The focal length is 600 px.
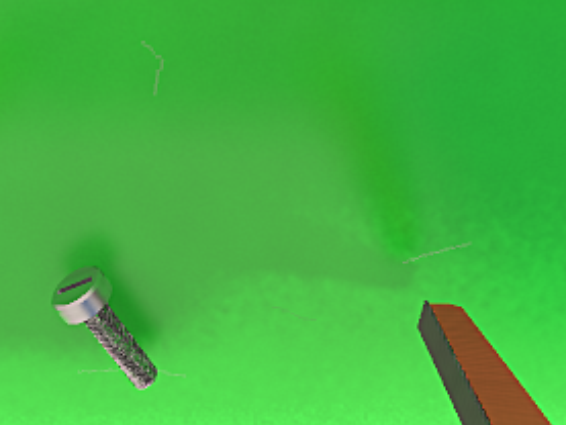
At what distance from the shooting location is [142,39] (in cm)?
9.2

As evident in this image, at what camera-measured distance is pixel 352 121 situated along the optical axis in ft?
0.347

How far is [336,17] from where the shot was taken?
9.5cm

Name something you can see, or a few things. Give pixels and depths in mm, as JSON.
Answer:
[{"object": "bolt", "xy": [90, 307], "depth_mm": 108}]

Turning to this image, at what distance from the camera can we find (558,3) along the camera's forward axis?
0.099 metres

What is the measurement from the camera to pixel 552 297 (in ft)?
0.439

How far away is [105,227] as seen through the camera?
112 mm
